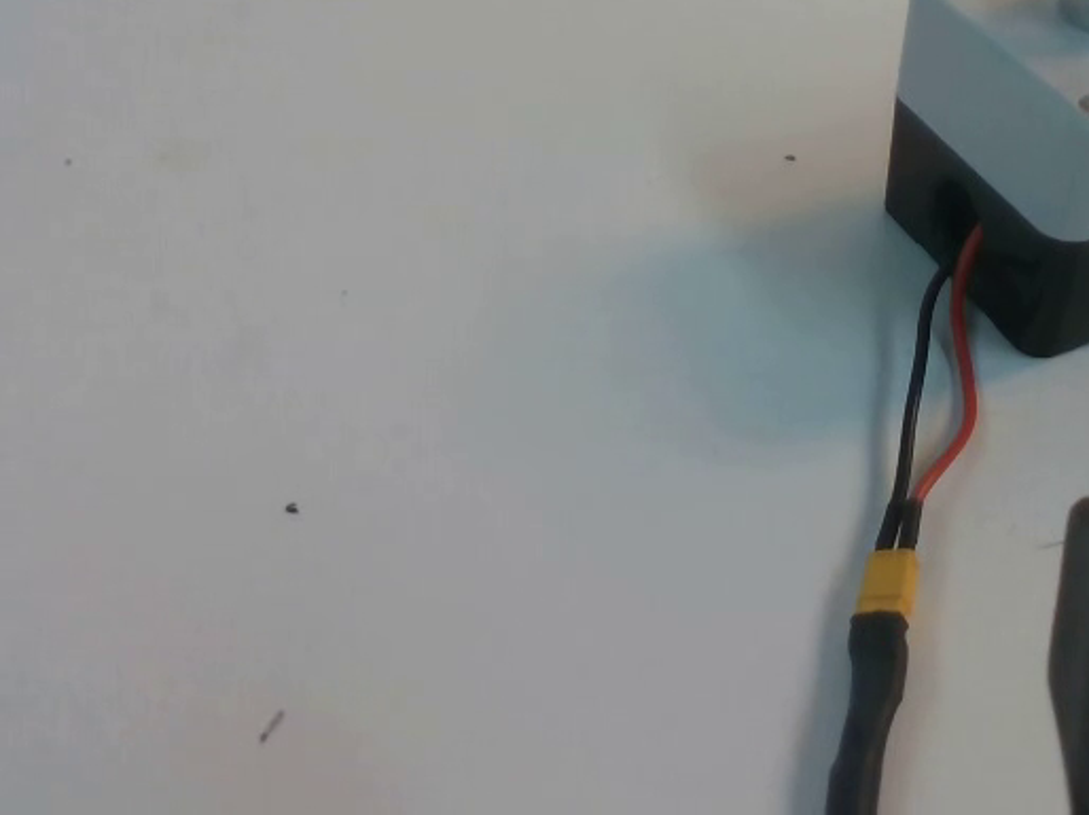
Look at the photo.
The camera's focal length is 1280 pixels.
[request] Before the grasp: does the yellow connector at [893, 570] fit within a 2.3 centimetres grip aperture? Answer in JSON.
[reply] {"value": true}
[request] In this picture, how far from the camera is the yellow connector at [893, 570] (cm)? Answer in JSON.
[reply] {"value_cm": 25.3}
